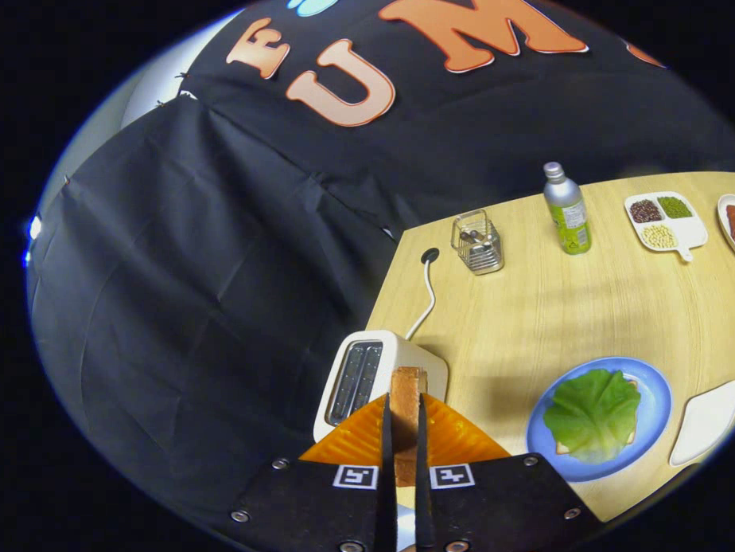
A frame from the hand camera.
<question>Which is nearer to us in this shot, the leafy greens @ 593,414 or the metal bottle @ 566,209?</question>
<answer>the leafy greens</answer>
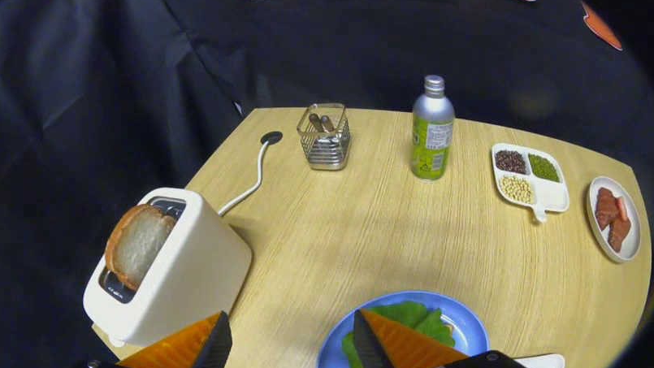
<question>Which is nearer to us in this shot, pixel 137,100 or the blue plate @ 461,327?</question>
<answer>the blue plate @ 461,327</answer>
